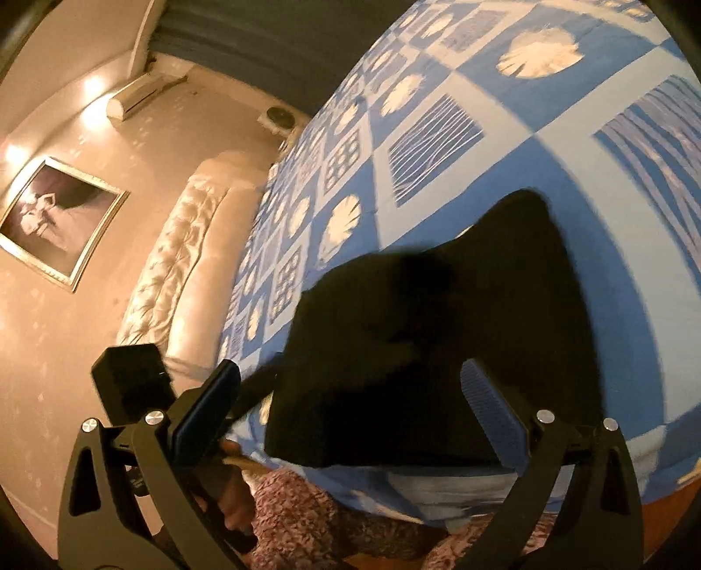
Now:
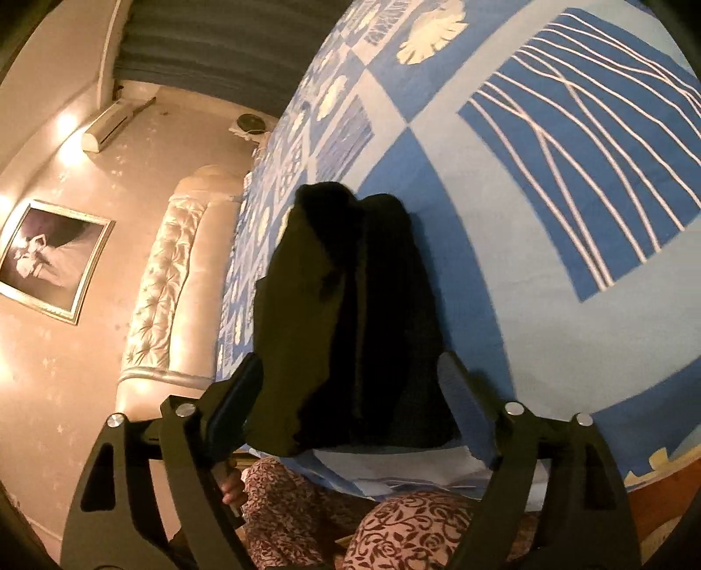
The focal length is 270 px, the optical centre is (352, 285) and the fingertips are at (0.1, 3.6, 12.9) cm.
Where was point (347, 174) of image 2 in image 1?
[446, 170]
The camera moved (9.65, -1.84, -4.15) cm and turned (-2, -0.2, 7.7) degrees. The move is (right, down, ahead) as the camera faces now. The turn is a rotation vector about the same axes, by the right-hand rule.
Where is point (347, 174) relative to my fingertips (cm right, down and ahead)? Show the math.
Same point in image 1: (446, 170)
Lens distortion: too large to triangulate
Estimated depth ≈ 31.4 cm
Right of the camera ≈ -0.6 cm
Down from the camera ≈ -13.7 cm
From the fingertips = (right, down, depth) - fingertips = (-0.6, -13.7, 31.4) - (0.1, 3.6, 12.9) = (-0.7, -17.3, 18.5) cm
Is that point where the fingertips would close? no
